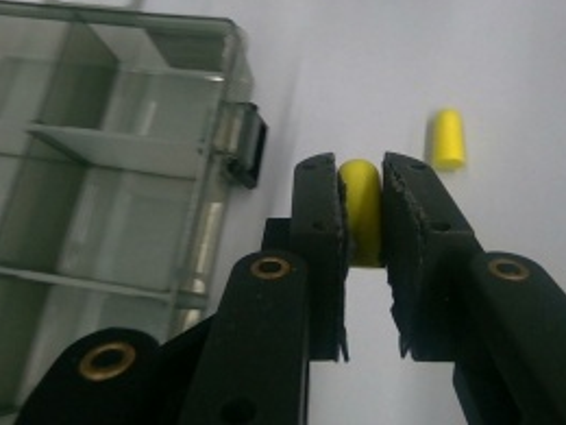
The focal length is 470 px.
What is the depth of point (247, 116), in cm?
17.0
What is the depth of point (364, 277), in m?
0.181
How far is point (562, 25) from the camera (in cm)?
21.1
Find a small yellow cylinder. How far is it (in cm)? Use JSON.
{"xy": [358, 171], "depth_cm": 9.3}
